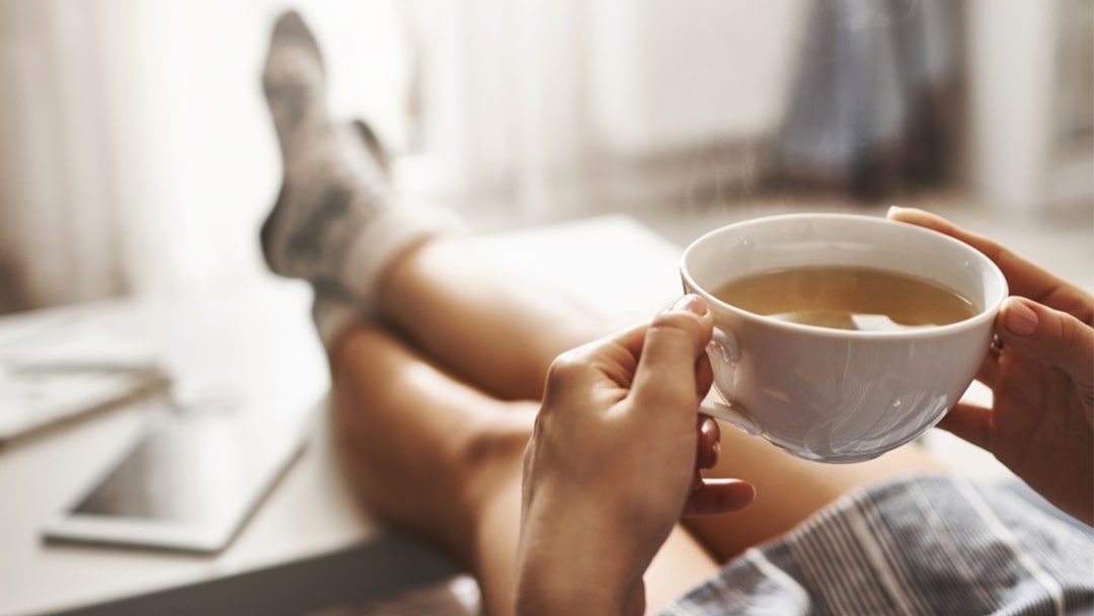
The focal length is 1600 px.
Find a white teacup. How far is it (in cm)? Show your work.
Location: (840, 362)
Opposite edges: (715, 329), (989, 342)
Apparent span = √((989 − 715)² + (342 − 329)²) = 274 px
Physical span ≈ 9.5 cm
Distance from the camera = focal length × physical span ÷ apparent span = 1600 × 9.5 ÷ 274 = 55.5 cm
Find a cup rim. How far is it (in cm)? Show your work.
Location: (831, 330)
Opposite edges: (680, 264), (1008, 295)
Apparent span = √((1008 − 680)² + (295 − 264)²) = 329 px
Physical span ≈ 11.2 cm
Distance from the camera = focal length × physical span ÷ apparent span = 1600 × 11.2 ÷ 329 = 54.5 cm
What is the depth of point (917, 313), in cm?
57.5
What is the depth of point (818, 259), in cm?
59.0
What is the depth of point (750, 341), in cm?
54.6
